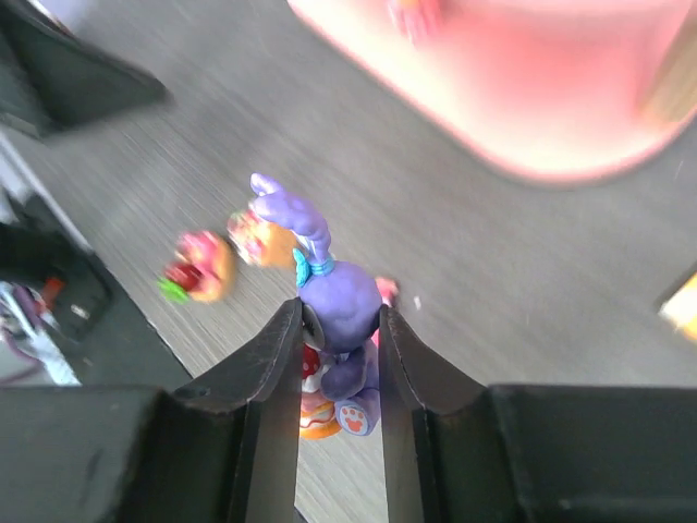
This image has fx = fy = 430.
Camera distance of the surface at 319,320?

13.5 cm.

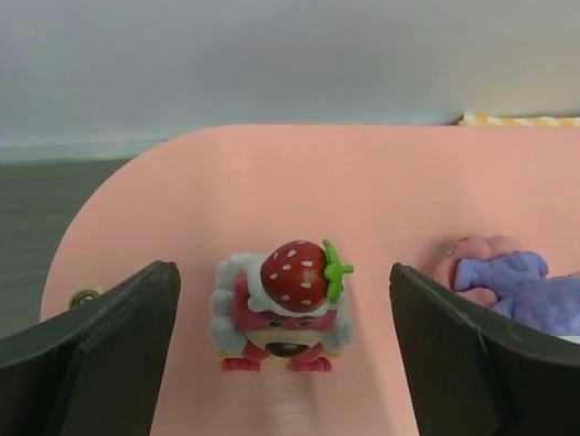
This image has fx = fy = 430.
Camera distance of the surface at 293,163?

22.0 cm.

